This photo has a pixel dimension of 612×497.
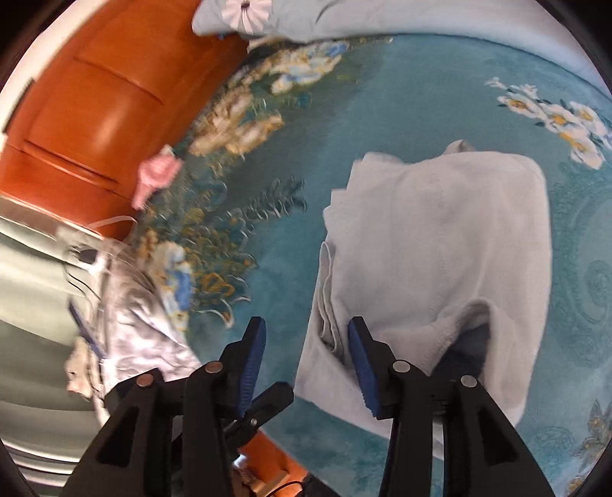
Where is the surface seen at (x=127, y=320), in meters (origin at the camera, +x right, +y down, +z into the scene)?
(-0.326, 0.104, 0.335)

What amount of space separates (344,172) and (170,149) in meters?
0.554

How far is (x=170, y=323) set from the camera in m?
0.370

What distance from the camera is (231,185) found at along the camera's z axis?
358 mm

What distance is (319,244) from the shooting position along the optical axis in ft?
0.793

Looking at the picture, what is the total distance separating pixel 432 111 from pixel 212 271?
0.361m

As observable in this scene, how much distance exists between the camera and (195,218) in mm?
385

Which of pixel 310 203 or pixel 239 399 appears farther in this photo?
pixel 310 203

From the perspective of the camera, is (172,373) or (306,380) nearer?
(306,380)

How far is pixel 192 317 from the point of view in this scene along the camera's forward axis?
0.325 metres

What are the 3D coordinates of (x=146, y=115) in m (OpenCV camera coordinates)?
(-0.444, -0.418, 0.452)

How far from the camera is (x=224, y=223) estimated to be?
0.336 meters

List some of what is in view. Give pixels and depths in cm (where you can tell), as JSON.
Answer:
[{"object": "silvery patterned bag", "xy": [134, 325], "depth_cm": 34.5}, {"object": "pale blue-grey shirt", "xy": [439, 237], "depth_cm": 13.9}, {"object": "teal floral blanket", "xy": [382, 114], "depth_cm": 24.3}, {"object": "orange wooden headboard", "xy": [77, 114]}]

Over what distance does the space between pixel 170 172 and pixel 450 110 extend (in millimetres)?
601

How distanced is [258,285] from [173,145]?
58.6 centimetres

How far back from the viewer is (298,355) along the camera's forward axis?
22.2cm

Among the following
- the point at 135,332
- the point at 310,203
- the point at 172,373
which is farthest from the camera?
the point at 172,373

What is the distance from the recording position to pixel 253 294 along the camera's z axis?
271 millimetres
